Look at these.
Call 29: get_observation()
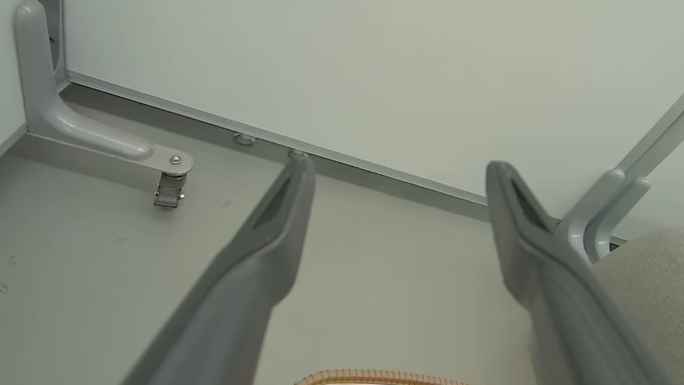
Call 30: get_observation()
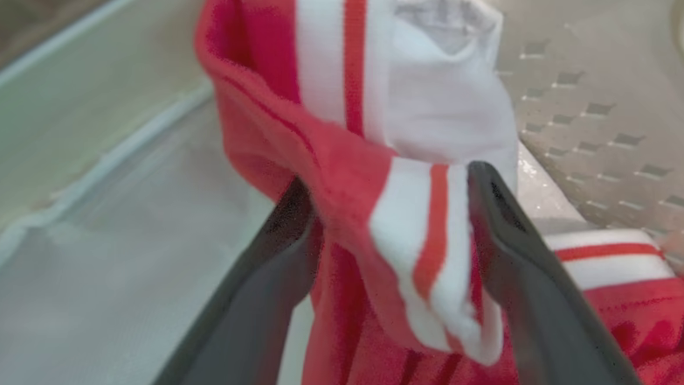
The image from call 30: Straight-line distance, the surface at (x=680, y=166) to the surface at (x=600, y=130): 2.3 centimetres.
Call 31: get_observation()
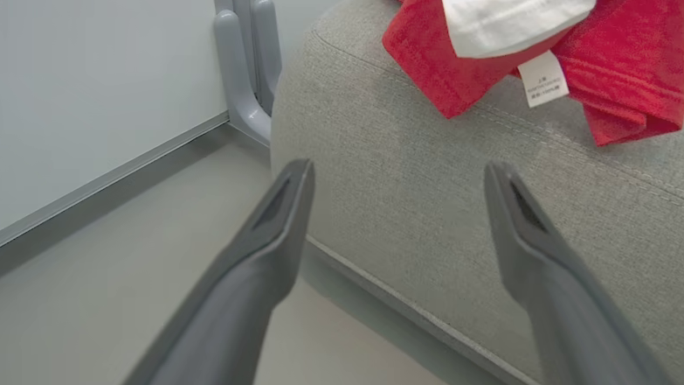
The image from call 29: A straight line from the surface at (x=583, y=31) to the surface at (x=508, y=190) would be 66.0 centimetres long.
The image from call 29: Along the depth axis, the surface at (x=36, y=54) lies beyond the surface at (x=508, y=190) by 45.4 centimetres.
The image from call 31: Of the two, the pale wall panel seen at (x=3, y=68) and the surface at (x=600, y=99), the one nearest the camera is the surface at (x=600, y=99).
